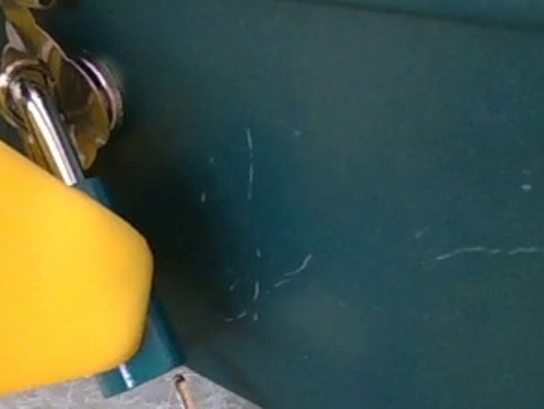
The point at (x=156, y=123) lies at roughly 8.8 centimetres from the camera.
Relative to the camera, the point at (x=356, y=93) sits at a depth of 7.1 centimetres.
The point at (x=332, y=54) appears at a camera distance of 7.0 centimetres.
Looking through the camera, the point at (x=150, y=191) is about 9.5 centimetres away.
